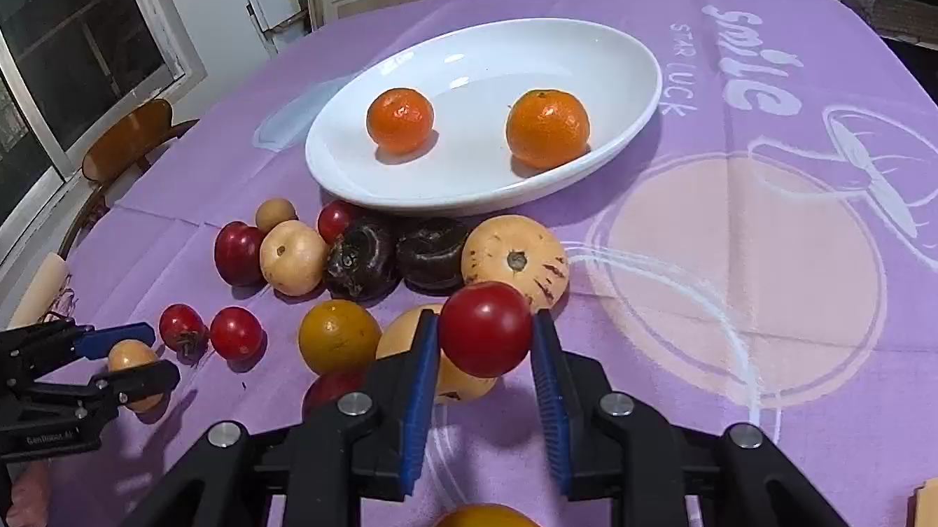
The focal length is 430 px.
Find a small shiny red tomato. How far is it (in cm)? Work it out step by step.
Position in the image: (484, 323)
Edges: (485, 282), (485, 378)
Span in the image = 378 - 282 = 96 px
Physical span ≈ 2.8 cm
Depth = focal length · physical span / span in the image = 430 · 2.8 / 96 = 12.5 cm
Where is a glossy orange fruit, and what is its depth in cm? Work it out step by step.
Position in the image: (546, 127)
Edges: (506, 129), (589, 129)
Span in the image = 589 - 506 = 83 px
Physical span ≈ 4.8 cm
Depth = focal length · physical span / span in the image = 430 · 4.8 / 83 = 24.9 cm
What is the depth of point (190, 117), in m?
1.198
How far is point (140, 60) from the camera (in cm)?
110.6
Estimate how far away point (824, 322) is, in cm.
14.5
